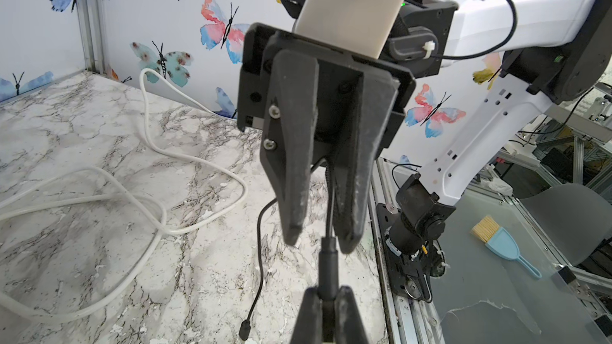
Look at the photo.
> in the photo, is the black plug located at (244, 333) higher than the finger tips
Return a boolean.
False
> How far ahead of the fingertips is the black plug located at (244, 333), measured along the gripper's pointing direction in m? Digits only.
0.13
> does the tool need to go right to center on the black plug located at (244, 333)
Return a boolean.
False
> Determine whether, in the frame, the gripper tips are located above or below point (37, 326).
Above
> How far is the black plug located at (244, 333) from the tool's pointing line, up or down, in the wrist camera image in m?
down by 0.25
